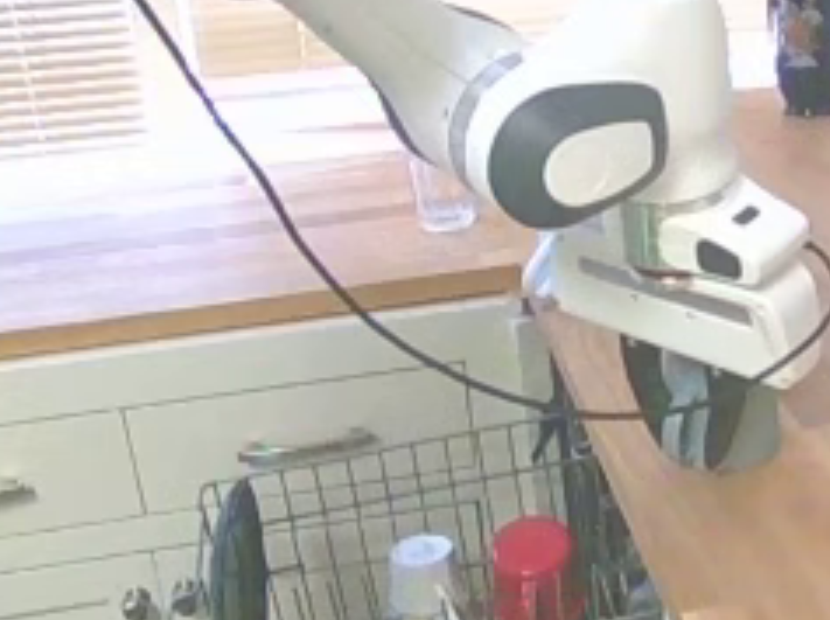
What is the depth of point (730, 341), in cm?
87.2
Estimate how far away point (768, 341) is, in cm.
85.0
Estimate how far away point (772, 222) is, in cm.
83.8
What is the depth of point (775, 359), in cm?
85.3
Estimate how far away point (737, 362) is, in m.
0.877
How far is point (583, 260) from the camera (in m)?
0.932
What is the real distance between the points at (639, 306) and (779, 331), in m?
0.115
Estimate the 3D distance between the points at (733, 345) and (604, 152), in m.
0.175
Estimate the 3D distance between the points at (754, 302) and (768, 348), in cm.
3.4
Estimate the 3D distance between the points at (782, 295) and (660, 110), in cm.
14.0
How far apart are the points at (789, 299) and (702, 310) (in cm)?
6.6
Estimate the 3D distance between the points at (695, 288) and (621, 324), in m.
0.077
